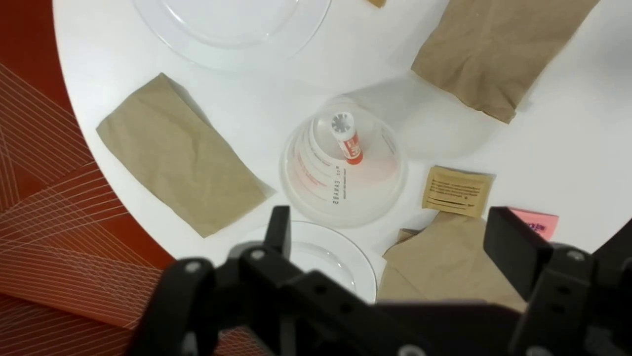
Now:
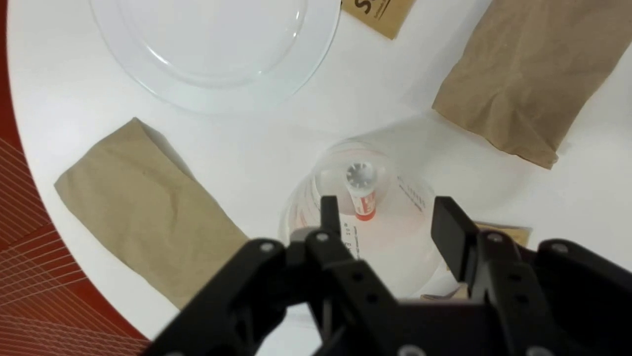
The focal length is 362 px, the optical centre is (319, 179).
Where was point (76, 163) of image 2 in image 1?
[114, 111]
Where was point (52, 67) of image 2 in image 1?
[92, 28]
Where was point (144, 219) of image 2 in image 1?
[171, 159]
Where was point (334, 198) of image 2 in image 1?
moved
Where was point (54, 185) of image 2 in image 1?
[96, 129]
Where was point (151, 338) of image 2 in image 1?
[178, 258]
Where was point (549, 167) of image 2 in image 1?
[507, 122]
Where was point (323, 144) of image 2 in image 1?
[320, 98]
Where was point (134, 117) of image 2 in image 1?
[161, 73]
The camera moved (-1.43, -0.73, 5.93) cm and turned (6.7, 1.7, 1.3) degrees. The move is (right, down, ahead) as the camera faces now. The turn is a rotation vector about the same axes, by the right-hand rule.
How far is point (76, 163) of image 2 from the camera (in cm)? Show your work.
Match in image 1: (114, 111)
Lens distortion: small
With the camera's turn undone = (114, 111) rotated by (-6.7, -1.7, -1.3) degrees = (102, 158)
Parallax in x = 102 − 76 = 26 px
Pixels from centre = 102 − 319 = -217 px
Depth = (focal length × move right − pixels from centre × move ahead) / parallax = (362 × (-1.43) − (-217) × 5.93) / 26 = (-517.66 − (-1286.81)) / 26 = 769.15 / 26 = 29.6 cm
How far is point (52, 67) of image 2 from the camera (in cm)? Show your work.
Match in image 1: (92, 28)
Lens distortion: small
With the camera's turn undone = (92, 28) rotated by (-6.7, -1.7, -1.3) degrees = (83, 78)
Parallax in x = 83 − 52 = 31 px
Pixels from centre = 83 − 319 = -236 px
Depth = (focal length × move right − pixels from centre × move ahead) / parallax = (362 × (-1.43) − (-236) × 5.93) / 31 = (-517.66 − (-1399.48)) / 31 = 881.82 / 31 = 28.4 cm
